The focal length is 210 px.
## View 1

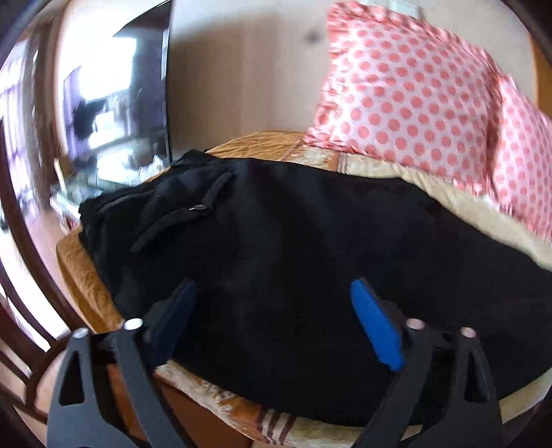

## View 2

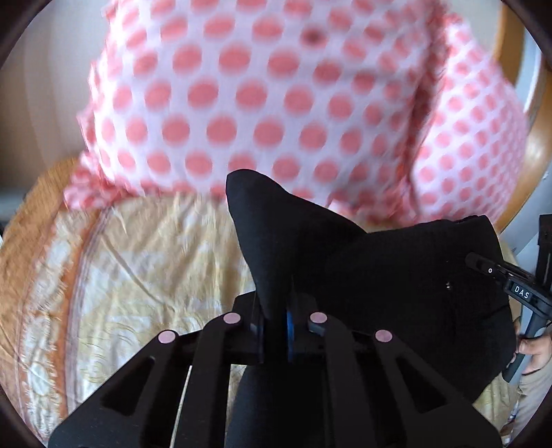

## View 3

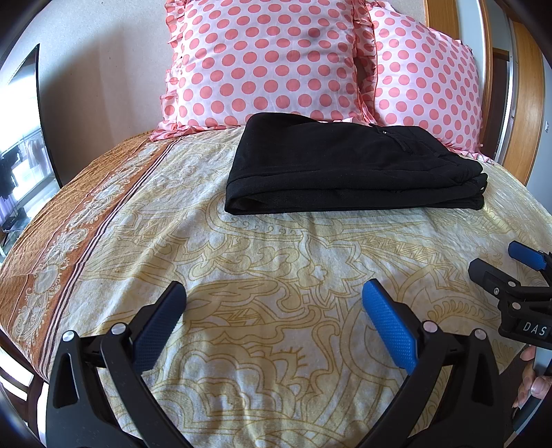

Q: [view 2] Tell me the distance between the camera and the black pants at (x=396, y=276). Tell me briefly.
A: 148 mm.
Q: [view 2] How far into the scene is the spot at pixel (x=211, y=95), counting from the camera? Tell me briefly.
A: Its depth is about 165 mm.
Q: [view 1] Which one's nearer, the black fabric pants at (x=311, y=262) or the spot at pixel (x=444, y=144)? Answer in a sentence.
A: The black fabric pants at (x=311, y=262) are closer to the camera.
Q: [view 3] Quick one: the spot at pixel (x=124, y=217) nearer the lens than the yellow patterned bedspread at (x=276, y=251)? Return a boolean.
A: false
